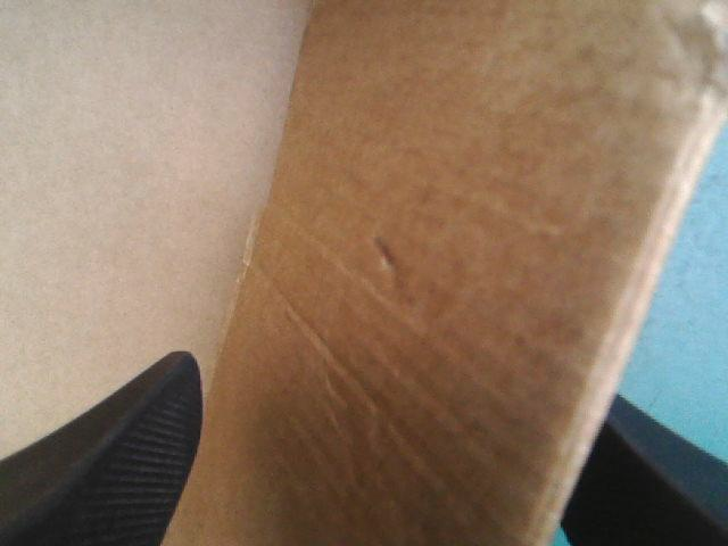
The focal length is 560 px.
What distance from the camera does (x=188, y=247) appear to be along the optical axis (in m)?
0.17

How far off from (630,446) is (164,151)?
0.14 metres

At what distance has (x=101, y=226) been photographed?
17.2cm

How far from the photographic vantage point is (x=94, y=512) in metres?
0.08

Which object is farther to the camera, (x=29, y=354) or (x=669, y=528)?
(x=29, y=354)

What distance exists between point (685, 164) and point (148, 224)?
15.0 cm

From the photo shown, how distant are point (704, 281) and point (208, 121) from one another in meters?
0.15

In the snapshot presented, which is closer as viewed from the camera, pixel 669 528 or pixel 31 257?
pixel 669 528

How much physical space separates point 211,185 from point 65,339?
0.227ft

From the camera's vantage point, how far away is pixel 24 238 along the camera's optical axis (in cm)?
17.5

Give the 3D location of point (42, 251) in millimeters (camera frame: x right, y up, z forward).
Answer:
(-99, -2, 175)

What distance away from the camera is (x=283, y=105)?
0.531 feet

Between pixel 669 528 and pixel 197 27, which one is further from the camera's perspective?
pixel 197 27

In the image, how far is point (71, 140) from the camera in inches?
6.64

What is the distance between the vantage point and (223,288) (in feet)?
0.57

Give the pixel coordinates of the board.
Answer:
(455, 286)

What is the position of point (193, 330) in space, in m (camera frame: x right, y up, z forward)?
(-0.053, -0.026, 0.176)

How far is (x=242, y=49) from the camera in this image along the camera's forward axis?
160 mm
